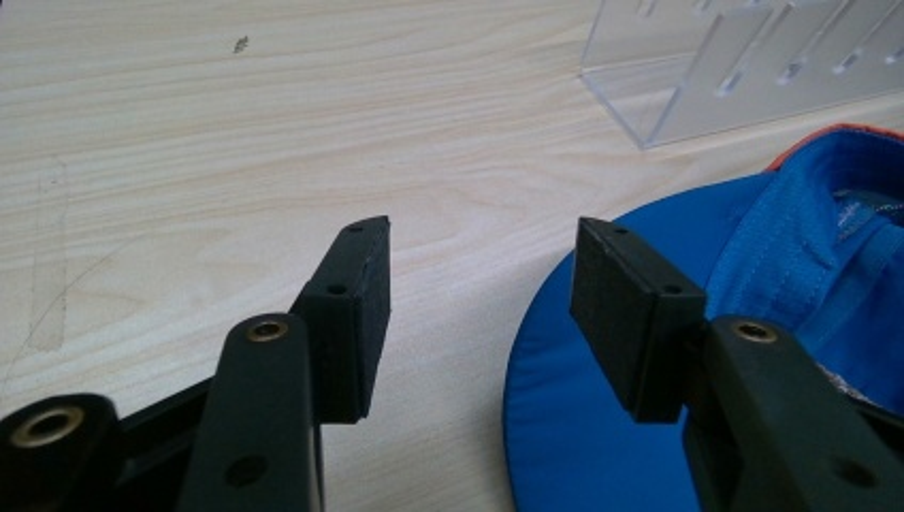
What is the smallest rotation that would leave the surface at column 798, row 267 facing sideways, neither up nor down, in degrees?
64°.
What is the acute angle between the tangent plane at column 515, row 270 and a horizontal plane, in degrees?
0°.
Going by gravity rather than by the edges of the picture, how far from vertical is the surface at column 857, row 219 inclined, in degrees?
84°.
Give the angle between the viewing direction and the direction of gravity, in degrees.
35°.
